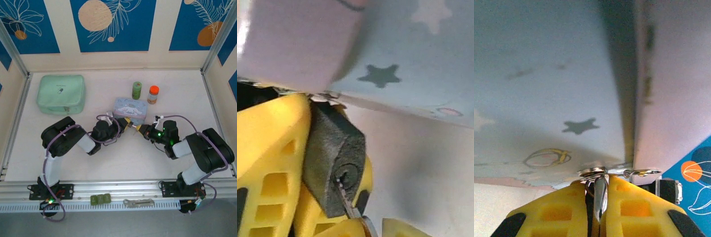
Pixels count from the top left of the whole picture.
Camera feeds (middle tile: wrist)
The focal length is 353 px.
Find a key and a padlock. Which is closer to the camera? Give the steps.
Key: pixel (368, 230), depth ≈ 8.5 cm
Padlock: pixel (333, 155), depth ≈ 11.8 cm
Compare the depths: 8.5 < 11.8
Closer: key
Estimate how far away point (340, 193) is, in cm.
12.2
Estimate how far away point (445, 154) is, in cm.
17.4
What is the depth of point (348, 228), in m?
0.085
